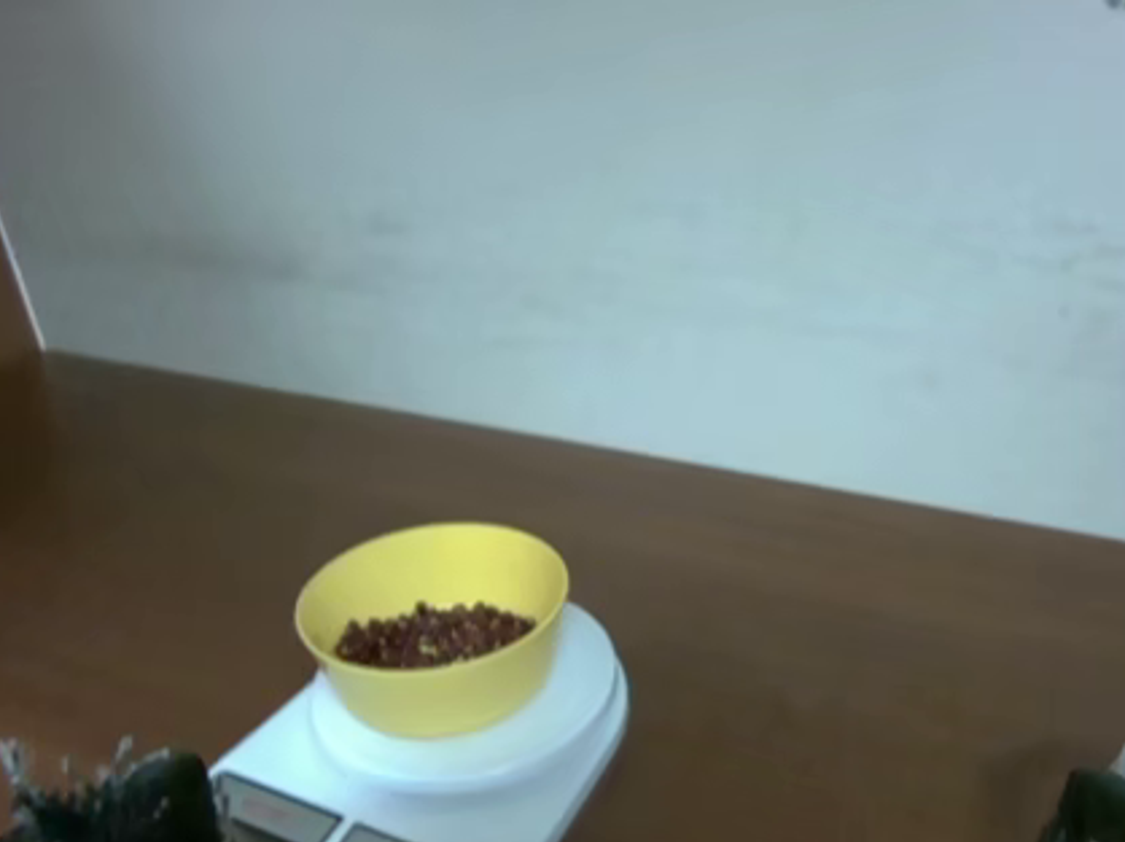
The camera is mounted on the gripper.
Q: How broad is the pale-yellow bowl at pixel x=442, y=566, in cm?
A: 11.4
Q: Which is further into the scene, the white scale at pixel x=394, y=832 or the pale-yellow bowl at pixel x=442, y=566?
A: pale-yellow bowl
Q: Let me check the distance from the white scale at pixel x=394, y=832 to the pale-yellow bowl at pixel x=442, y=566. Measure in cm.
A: 13.8
